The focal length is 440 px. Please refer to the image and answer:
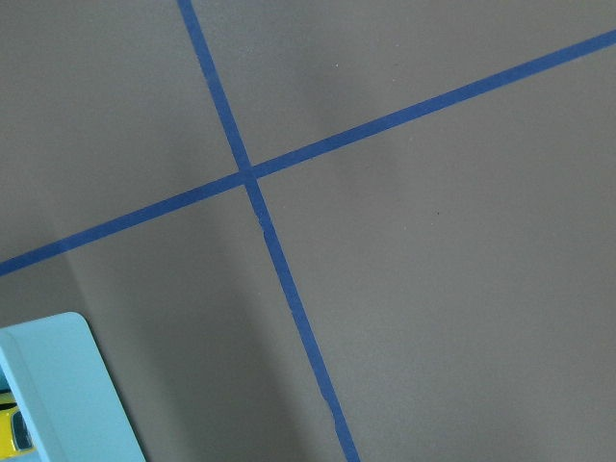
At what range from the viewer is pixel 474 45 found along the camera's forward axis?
339mm

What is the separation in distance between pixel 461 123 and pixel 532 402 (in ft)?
0.739

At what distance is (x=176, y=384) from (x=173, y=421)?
0.030 m

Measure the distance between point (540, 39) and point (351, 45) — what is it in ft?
0.473

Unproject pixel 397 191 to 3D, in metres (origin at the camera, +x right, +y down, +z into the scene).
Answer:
(0.069, -0.030, 0.344)

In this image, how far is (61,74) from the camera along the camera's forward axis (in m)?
0.345

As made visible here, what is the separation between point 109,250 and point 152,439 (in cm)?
15.4

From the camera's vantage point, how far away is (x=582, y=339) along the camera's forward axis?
34.5cm

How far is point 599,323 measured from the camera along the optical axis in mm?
345

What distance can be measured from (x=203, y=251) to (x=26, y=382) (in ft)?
0.464

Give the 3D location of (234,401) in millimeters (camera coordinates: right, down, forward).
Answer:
(-58, 136, 351)

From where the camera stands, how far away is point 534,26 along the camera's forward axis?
33.8 centimetres

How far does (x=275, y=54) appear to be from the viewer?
0.342 meters

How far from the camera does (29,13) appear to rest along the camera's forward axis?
343 mm

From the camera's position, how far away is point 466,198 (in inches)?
13.51

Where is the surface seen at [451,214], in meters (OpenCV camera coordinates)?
(0.111, -0.012, 0.344)

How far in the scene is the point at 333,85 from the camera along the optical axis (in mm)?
342

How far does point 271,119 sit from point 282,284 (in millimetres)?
128
